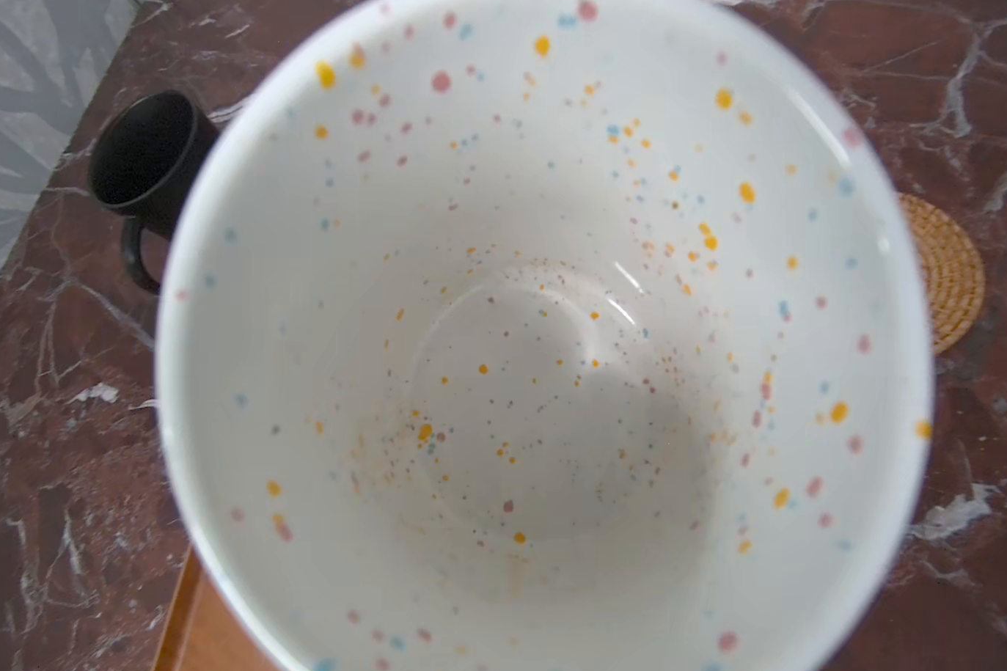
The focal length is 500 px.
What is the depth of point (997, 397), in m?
0.256
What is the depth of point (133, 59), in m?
0.580
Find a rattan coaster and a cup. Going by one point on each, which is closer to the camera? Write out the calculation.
Rattan coaster: pixel (950, 261), depth ≈ 27.7 cm
Cup: pixel (158, 138), depth ≈ 36.3 cm
Comparison: 27.7 < 36.3
Closer to the camera: rattan coaster
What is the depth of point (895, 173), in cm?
30.6
